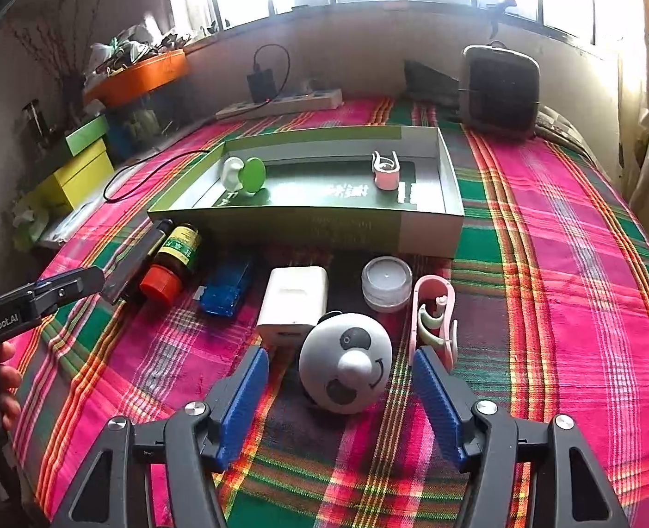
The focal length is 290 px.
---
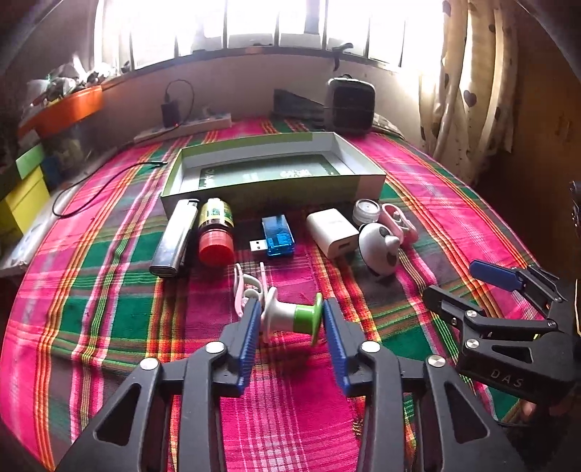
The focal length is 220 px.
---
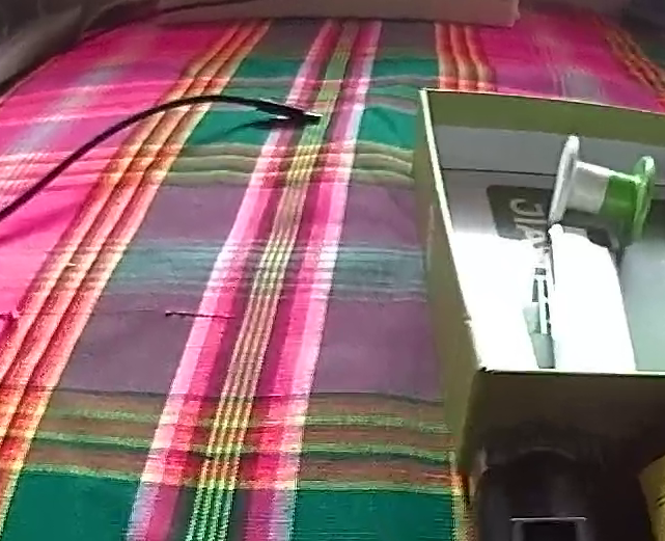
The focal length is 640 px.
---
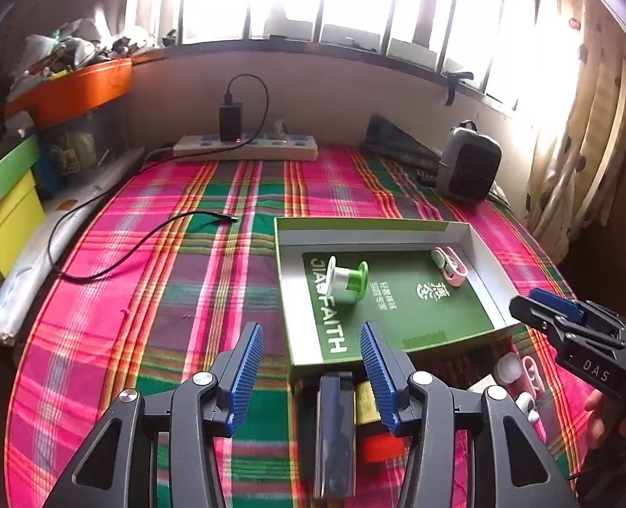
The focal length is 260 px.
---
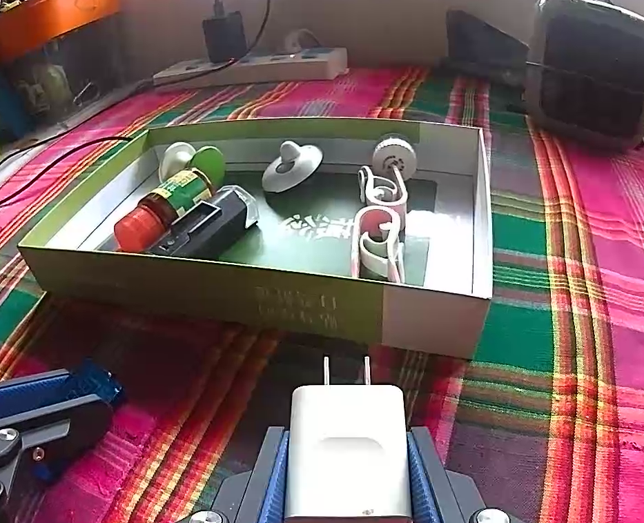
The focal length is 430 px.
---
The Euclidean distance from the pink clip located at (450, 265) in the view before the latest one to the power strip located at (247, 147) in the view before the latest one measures 359 millimetres.
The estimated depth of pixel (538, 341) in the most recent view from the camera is 161 millimetres.
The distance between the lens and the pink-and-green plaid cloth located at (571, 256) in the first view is 155 millimetres.
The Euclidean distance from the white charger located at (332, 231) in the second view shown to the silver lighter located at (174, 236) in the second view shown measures 124 millimetres.
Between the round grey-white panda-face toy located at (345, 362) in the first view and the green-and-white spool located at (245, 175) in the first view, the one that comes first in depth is the round grey-white panda-face toy.
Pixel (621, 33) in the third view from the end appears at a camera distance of 458 millimetres.
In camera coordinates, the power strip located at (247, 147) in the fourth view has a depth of 409 millimetres.
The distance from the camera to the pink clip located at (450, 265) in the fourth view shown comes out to 250 millimetres.
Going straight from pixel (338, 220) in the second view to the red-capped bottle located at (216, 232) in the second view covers 101 millimetres.
